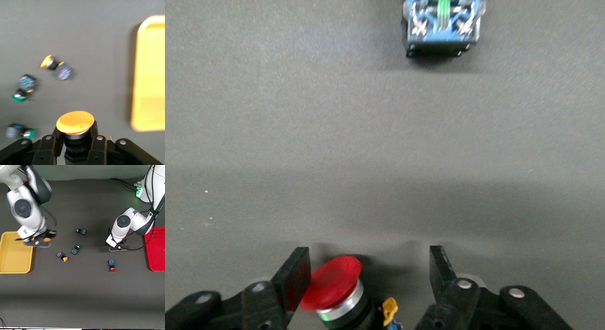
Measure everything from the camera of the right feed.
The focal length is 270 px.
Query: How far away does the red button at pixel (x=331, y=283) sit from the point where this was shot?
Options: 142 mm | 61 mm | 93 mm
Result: 142 mm
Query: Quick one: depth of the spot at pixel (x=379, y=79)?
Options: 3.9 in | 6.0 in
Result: 6.0 in
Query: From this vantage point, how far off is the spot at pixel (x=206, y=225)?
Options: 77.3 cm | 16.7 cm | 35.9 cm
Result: 16.7 cm
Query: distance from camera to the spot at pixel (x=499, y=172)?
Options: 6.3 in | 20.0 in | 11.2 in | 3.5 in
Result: 6.3 in
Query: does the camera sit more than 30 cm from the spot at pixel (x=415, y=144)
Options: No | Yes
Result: No
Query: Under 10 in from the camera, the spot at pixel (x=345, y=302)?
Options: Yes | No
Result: Yes
